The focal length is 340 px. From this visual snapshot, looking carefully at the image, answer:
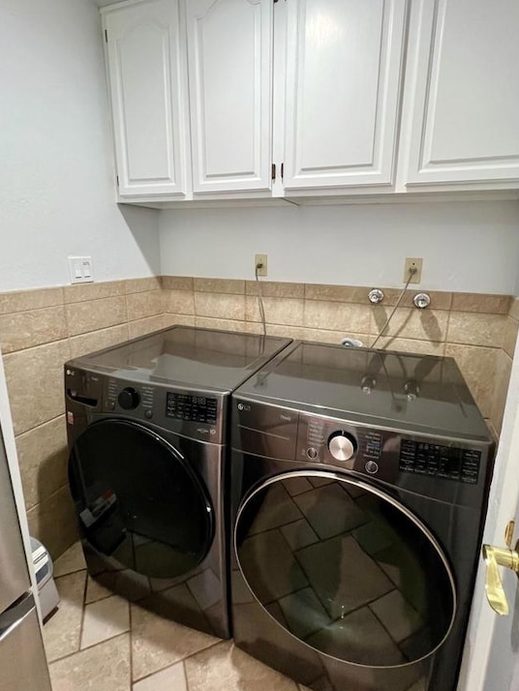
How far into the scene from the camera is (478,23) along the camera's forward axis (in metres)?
0.90

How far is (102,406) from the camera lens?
3.99ft

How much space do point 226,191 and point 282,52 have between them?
0.51 m

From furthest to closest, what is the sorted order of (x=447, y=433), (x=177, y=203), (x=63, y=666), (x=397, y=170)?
(x=177, y=203) → (x=63, y=666) → (x=397, y=170) → (x=447, y=433)

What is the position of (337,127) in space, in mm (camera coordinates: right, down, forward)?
(272, -761, 1123)

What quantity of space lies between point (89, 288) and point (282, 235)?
3.02ft

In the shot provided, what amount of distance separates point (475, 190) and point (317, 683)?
1.67 m

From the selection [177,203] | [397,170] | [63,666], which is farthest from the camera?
[177,203]

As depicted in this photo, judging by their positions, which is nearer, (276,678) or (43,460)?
(276,678)

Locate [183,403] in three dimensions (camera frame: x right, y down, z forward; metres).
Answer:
(-0.23, 0.17, 1.08)

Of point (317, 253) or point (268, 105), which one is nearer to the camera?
point (268, 105)

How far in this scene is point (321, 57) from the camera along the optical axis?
1080 mm

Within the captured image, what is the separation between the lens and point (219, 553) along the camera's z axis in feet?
3.80

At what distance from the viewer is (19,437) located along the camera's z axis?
55.4 inches

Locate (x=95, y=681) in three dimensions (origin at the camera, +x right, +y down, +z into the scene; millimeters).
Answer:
(-537, 1104, 1257)

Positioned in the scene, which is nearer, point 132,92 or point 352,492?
point 352,492

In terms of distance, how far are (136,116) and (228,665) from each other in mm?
2140

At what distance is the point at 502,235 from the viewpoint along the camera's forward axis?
1252 millimetres

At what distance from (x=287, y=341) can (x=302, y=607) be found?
0.97m

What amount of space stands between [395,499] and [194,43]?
1.68m

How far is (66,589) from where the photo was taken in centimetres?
156

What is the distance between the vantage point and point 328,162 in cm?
116

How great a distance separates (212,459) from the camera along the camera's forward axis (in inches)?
41.9
